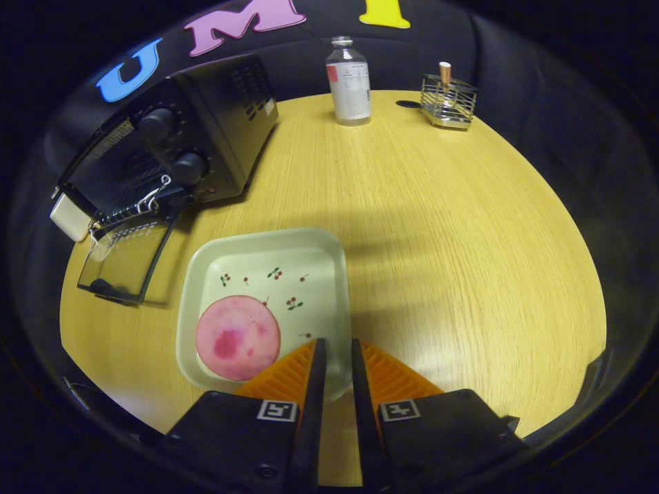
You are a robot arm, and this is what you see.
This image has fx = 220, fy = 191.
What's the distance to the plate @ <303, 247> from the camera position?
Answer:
Along the camera's viewing axis, the plate @ <303, 247> is 19.7 centimetres out.
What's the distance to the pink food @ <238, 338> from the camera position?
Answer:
Along the camera's viewing axis, the pink food @ <238, 338> is 15.7 centimetres out.
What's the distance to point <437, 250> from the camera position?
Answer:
Along the camera's viewing axis, point <437, 250> is 17.2 centimetres out.
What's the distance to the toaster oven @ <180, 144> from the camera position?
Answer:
Along the camera's viewing axis, the toaster oven @ <180, 144> is 15.3 centimetres out.
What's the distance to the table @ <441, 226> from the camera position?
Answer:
Along the camera's viewing axis, the table @ <441, 226> is 18.4 centimetres out.
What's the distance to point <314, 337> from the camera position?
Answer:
Along the camera's viewing axis, point <314, 337> is 15.2 centimetres out.
